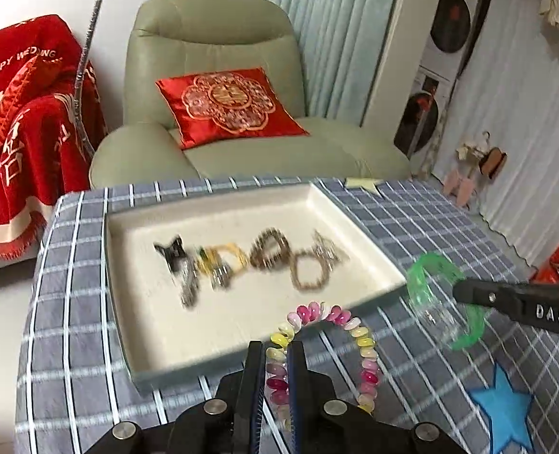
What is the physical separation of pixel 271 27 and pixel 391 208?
3.622 feet

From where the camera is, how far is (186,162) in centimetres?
68.9

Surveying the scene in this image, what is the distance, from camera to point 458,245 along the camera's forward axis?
0.454 metres

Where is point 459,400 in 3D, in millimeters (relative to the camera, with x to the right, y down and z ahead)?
(185, 166, 218)

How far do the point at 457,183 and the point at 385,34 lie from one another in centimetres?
148.8

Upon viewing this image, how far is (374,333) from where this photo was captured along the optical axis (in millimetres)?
274

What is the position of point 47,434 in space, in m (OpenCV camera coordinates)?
(-0.179, 0.147, 0.129)

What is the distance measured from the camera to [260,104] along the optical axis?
3.093ft

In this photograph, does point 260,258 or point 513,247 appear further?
point 513,247

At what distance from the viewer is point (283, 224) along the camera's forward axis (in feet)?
1.279

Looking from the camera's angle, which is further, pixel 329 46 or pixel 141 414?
pixel 329 46

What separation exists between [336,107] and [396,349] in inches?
47.30

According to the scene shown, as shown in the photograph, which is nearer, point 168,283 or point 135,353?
point 135,353

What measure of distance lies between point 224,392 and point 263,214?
33.0 cm

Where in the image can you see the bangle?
(427,277)

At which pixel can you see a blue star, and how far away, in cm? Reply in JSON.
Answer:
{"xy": [504, 411], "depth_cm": 20.7}

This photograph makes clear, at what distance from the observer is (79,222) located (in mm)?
323

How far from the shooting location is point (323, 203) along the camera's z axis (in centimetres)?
41.8

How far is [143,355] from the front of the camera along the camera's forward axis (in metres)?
0.209
